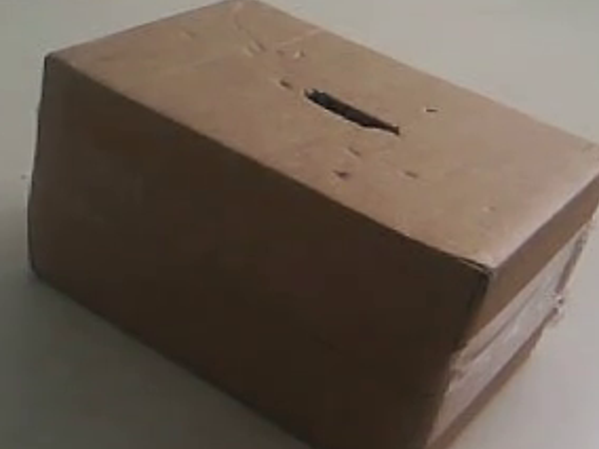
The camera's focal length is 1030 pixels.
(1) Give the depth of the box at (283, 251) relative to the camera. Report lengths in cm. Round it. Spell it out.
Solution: Thirty-seven centimetres
